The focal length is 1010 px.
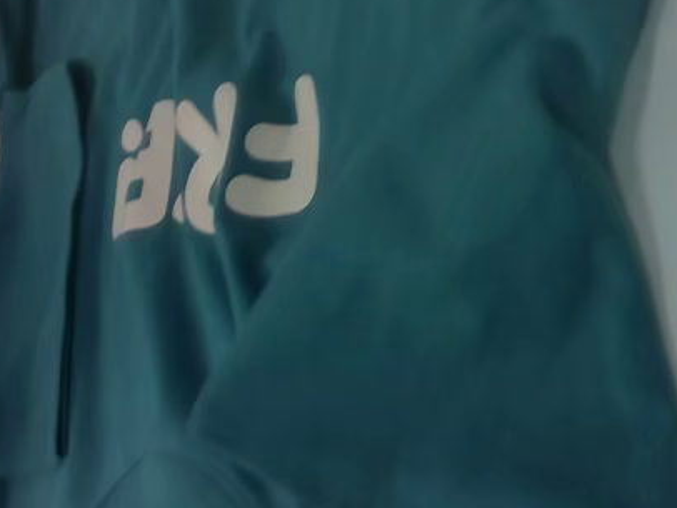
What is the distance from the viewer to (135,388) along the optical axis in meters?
0.396

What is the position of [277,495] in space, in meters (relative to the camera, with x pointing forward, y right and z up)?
(0.311, -0.018, -0.073)

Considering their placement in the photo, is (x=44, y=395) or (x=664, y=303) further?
(x=44, y=395)

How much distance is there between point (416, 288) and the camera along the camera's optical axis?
24.9 cm

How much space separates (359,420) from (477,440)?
0.099 feet

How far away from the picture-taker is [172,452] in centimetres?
36.2

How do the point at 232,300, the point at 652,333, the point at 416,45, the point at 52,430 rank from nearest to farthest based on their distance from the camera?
1. the point at 652,333
2. the point at 416,45
3. the point at 232,300
4. the point at 52,430

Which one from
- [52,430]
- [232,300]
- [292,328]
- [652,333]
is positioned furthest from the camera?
[52,430]

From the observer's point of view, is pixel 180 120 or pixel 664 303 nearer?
pixel 664 303

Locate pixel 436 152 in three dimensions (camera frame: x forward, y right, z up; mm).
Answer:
(260, 25, 26)

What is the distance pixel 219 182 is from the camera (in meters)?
0.355

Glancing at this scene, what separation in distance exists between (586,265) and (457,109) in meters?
0.057

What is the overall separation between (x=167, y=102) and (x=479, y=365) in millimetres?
227

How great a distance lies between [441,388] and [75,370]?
239 millimetres

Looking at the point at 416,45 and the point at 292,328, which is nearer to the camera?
the point at 292,328

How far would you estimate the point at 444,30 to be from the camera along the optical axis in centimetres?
28.0

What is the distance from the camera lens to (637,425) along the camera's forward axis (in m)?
0.215

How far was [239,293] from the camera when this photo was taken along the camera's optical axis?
33.7 cm

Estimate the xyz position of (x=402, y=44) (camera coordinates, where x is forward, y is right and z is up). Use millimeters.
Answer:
(297, 19, 62)

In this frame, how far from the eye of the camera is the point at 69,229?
18.27 inches

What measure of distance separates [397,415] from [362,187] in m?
0.061

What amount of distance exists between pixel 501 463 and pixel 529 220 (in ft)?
0.186

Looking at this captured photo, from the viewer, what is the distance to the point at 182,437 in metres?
0.359
